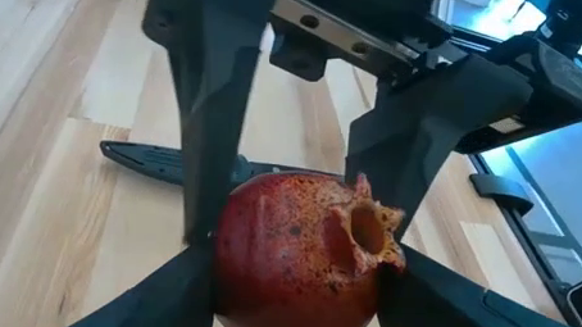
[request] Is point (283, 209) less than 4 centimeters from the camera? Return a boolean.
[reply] false
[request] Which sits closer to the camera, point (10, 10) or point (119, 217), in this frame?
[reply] point (119, 217)
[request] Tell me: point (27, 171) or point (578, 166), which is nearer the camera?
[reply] point (27, 171)
